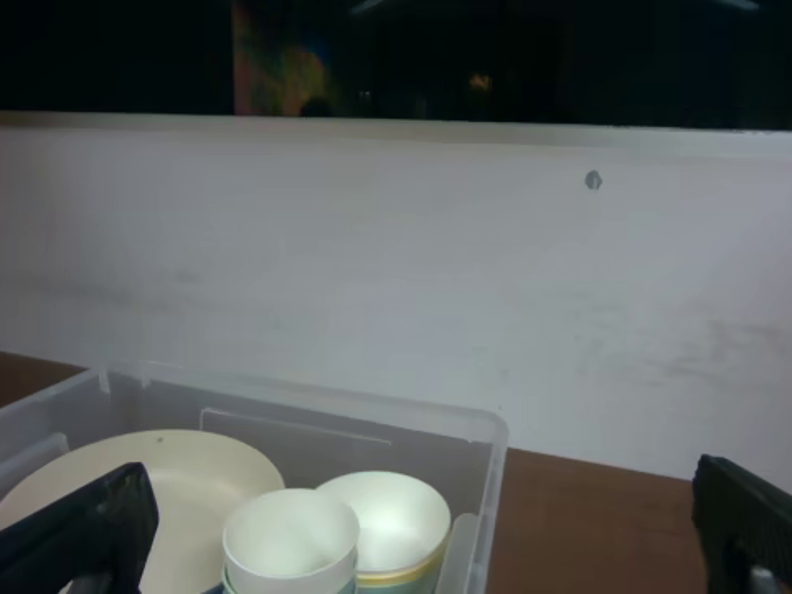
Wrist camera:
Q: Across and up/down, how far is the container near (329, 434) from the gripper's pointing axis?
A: Left 0.078 m / down 0.252 m.
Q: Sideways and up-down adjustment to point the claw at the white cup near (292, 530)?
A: Left 0.072 m / down 0.192 m.
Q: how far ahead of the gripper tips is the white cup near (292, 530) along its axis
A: Approx. 0.162 m.
